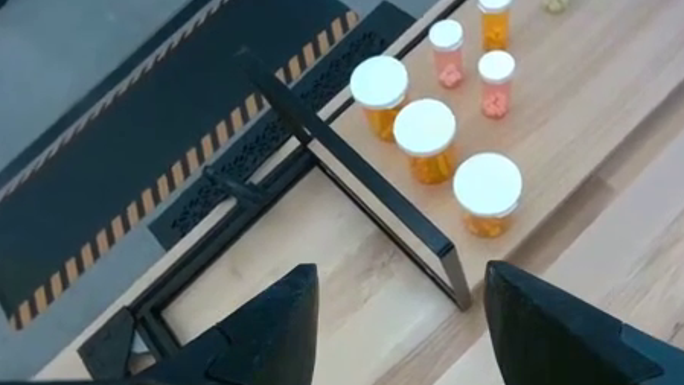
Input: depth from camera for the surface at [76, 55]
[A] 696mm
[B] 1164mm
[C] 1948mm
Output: [C]
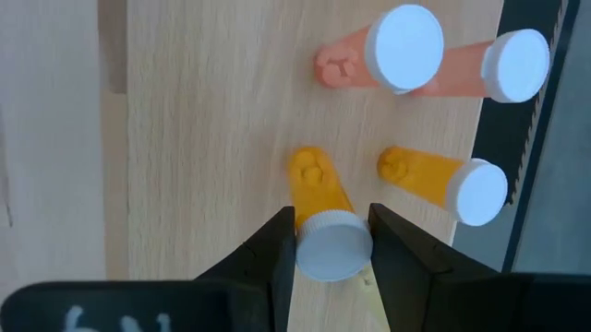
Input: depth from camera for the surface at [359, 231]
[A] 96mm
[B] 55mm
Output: [A]
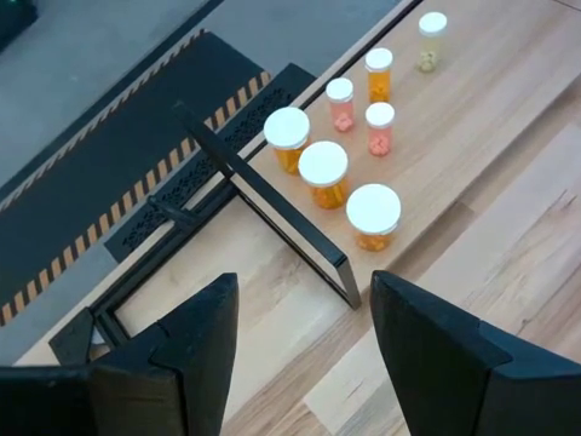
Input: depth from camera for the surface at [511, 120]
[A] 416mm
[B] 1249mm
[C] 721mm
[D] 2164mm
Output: [A]
